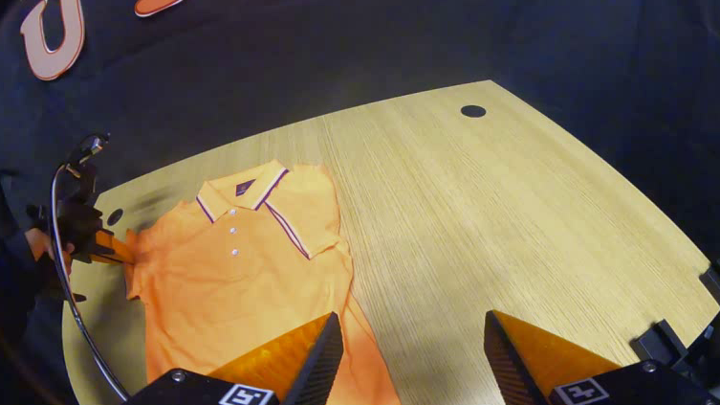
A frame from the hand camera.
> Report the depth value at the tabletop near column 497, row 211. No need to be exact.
about 386 mm
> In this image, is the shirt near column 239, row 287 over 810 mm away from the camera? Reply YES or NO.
NO
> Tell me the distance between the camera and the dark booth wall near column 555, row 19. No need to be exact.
about 482 mm
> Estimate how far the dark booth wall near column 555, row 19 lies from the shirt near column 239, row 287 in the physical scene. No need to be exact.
about 855 mm
